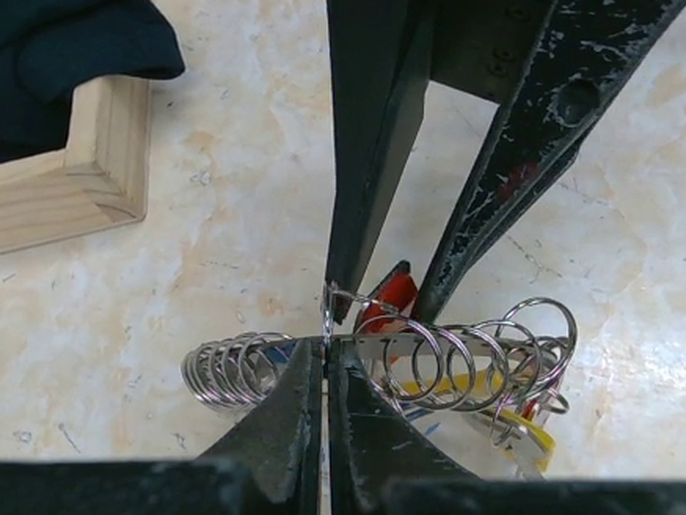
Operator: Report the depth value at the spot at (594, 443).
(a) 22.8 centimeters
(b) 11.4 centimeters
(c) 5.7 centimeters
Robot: (a)
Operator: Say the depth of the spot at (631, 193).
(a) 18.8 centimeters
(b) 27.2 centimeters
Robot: (b)
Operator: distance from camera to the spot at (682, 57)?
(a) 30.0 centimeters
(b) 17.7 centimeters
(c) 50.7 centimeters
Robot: (a)
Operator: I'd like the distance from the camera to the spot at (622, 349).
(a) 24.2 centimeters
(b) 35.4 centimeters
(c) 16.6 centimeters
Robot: (a)
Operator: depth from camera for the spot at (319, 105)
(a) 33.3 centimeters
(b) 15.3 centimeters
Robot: (a)
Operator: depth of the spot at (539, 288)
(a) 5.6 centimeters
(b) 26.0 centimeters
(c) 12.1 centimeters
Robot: (b)
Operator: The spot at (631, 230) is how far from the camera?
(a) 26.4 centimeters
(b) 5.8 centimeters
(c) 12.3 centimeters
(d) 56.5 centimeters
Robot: (a)
